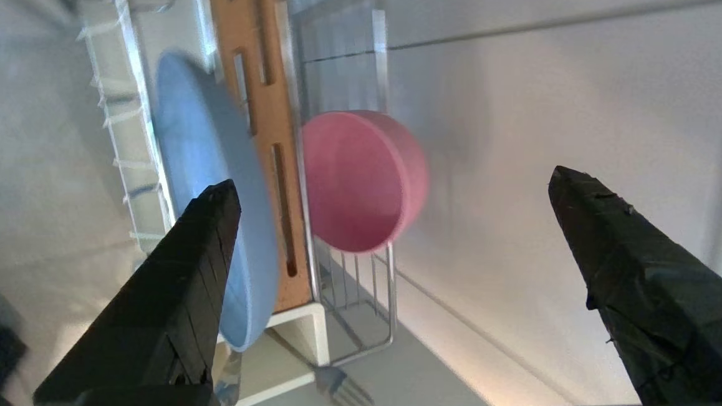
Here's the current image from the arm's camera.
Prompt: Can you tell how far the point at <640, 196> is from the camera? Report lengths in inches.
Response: Seen from the camera, the point at <640, 196> lies at a depth of 8.8 inches.

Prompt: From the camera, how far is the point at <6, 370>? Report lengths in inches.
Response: Looking through the camera, the point at <6, 370> is about 28.0 inches away.

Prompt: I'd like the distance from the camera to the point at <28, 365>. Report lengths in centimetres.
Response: The point at <28, 365> lies at roughly 78.6 centimetres from the camera.

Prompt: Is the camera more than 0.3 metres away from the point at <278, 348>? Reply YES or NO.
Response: YES

